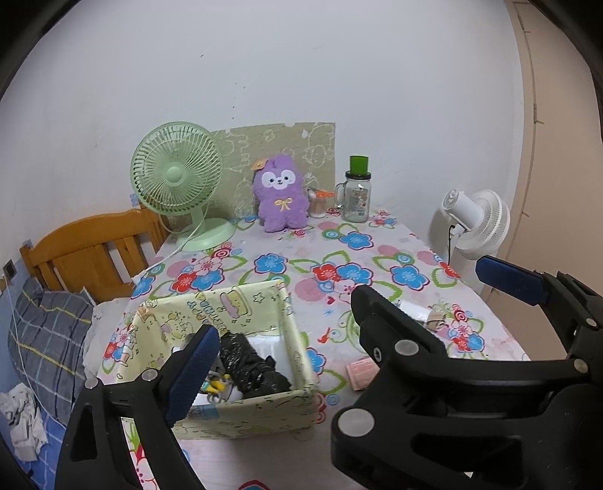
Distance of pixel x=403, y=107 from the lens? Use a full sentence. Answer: Relative to the camera, pixel x=403, y=107 sits at a depth of 23.7 inches.
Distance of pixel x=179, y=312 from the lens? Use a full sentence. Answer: Relative to the camera, pixel x=179, y=312 sits at a depth of 10.4 inches.
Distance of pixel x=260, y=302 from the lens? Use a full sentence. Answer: Relative to the camera, pixel x=260, y=302 sits at a depth of 11.2 inches.
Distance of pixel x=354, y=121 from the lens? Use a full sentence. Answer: Relative to the camera, pixel x=354, y=121 sits at a depth of 24.3 inches.
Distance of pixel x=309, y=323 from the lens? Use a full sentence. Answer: Relative to the camera, pixel x=309, y=323 sits at a depth of 13.7 inches.
